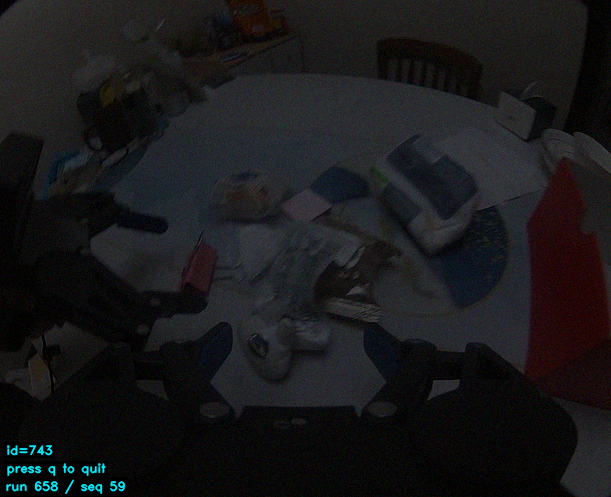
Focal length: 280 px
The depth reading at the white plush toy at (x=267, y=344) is 0.194 m.
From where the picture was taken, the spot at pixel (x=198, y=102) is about 0.591 m away.
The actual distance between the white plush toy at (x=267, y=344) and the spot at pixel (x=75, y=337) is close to 0.245 m.
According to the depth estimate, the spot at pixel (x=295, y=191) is 0.336 m from the camera.
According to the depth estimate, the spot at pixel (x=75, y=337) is 0.246 m from the camera.
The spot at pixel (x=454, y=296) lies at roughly 0.232 m from the camera.
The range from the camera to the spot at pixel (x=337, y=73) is 1.116 m.
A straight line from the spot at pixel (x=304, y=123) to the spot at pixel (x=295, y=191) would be 0.183 m long.
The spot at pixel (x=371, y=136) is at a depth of 0.399 m.
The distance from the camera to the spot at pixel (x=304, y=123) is 0.442 m.
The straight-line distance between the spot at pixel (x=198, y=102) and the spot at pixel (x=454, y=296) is 0.678 m.
